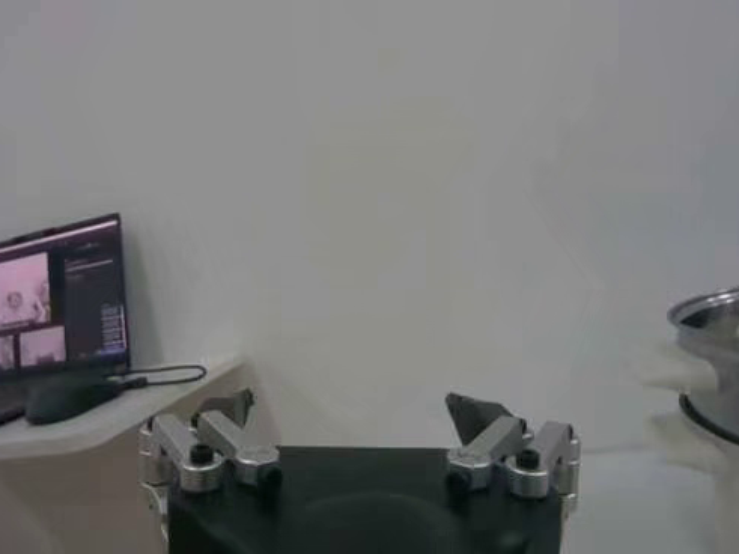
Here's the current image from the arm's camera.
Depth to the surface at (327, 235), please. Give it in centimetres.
Estimated at 75.2 centimetres.
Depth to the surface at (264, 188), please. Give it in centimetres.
Estimated at 77.2 centimetres.
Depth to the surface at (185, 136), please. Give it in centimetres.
Estimated at 79.7 centimetres.
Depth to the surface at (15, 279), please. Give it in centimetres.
Estimated at 84.9 centimetres.
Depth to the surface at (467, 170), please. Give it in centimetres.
Estimated at 70.7 centimetres.
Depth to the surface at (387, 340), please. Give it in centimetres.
Estimated at 73.8 centimetres.
